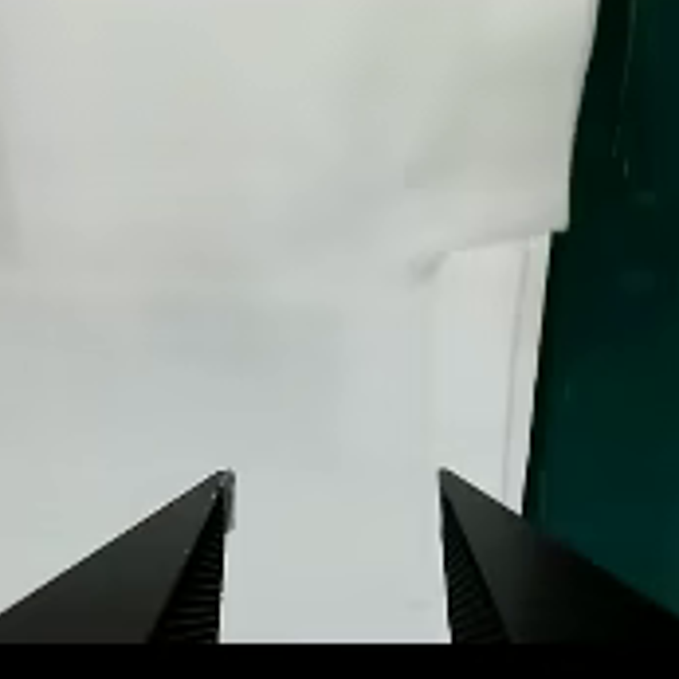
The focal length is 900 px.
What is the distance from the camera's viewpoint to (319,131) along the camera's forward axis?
0.800 ft

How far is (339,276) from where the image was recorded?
258mm

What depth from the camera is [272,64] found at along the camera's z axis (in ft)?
0.785

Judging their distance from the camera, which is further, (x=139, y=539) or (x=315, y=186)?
(x=315, y=186)

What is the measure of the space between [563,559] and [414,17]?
153 millimetres

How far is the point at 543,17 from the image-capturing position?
225 millimetres

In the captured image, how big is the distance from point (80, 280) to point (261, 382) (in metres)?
0.064

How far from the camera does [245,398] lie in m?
0.277

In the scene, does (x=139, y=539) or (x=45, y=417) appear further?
(x=45, y=417)

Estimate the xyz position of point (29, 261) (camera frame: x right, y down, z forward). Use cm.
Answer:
(-9.5, -2.4, 27.2)

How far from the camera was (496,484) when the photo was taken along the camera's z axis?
27.2 cm

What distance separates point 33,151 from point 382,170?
10.2 centimetres

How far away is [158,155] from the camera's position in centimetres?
25.3

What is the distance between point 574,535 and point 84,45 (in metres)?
0.199

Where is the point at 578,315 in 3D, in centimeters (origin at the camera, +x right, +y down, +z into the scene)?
(6.5, -0.6, 25.0)

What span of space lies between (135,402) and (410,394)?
8.8 cm

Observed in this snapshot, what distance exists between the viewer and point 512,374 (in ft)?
0.851

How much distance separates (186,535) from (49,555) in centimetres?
19.9

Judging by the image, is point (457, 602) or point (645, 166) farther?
point (645, 166)

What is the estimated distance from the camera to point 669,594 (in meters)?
0.271

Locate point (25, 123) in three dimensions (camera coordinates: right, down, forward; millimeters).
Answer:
(-90, -62, 256)
